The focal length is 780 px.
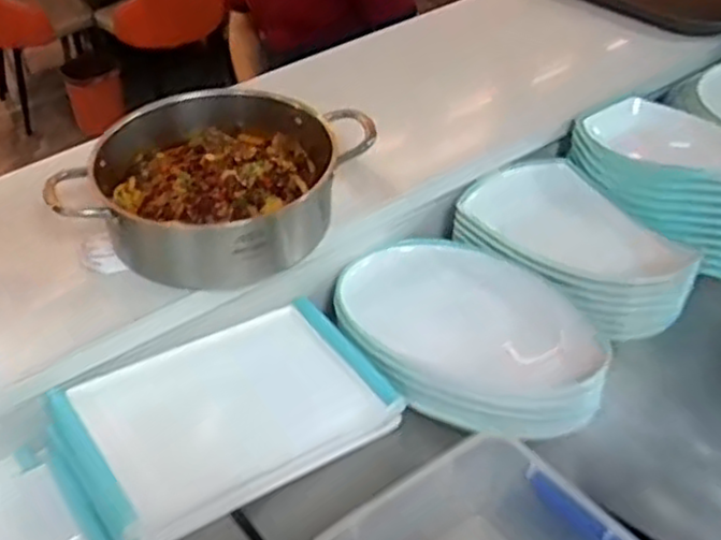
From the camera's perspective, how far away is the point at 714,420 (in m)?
1.011

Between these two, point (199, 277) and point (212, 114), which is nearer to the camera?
point (199, 277)

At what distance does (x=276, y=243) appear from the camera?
0.927 m

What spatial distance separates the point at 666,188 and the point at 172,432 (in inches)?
29.78

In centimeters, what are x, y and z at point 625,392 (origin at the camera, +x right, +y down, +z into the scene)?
(31.0, 15.0, 99.9)

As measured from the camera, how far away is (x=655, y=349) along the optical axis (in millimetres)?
1322

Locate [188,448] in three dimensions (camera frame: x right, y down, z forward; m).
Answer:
(-0.247, 0.254, 1.074)

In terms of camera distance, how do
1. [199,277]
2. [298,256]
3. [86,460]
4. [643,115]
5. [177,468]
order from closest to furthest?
1. [86,460]
2. [199,277]
3. [298,256]
4. [177,468]
5. [643,115]

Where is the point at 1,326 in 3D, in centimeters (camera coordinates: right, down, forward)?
(-44.5, 6.9, 90.4)

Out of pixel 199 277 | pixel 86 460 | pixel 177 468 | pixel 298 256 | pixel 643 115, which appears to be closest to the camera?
pixel 86 460

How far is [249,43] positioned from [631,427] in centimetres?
124.2

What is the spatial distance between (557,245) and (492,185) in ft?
0.423

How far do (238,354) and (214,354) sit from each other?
0.138 feet

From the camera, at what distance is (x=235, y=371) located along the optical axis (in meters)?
1.027

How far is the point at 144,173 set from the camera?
98.4 cm

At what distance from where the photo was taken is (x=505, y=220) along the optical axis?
1243 mm

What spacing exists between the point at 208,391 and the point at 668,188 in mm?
680

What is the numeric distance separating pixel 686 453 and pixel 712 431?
50mm

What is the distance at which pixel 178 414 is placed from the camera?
107.4 cm

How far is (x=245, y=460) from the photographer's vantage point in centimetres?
104.2

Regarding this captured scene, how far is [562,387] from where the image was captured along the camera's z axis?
0.887m

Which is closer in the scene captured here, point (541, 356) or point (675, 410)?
point (541, 356)
